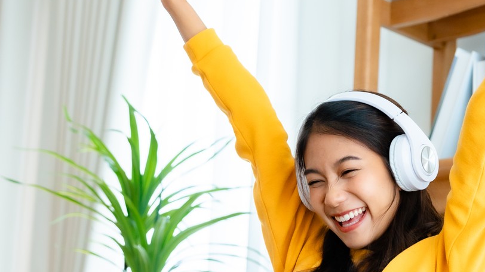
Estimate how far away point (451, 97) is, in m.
2.213
